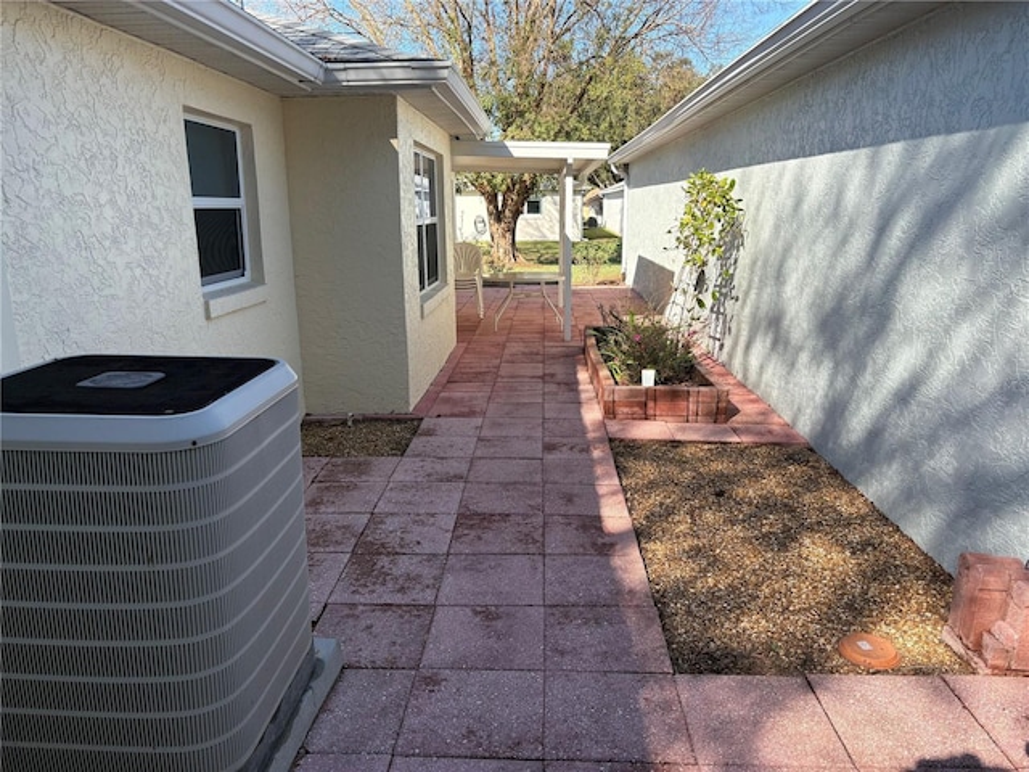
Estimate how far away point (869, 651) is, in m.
2.805
